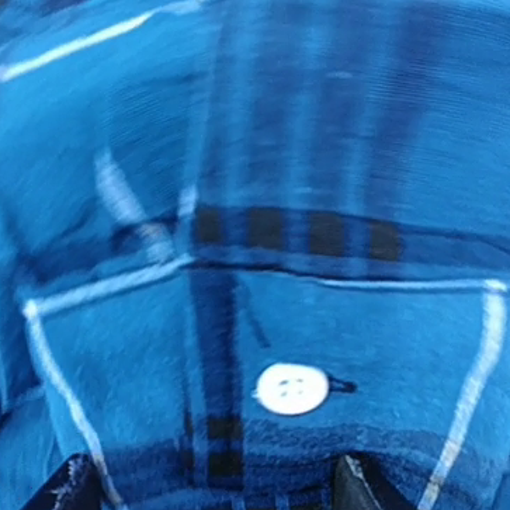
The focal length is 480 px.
Q: hey, in this photo is the plaid cloth at (183, 145) on the left or right side of the white button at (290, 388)?
(1) left
(2) right
A: (1) left
Q: Please state whether the plaid cloth at (183, 145) is down or up from the white button in the image frame.
(1) up
(2) down
A: (1) up
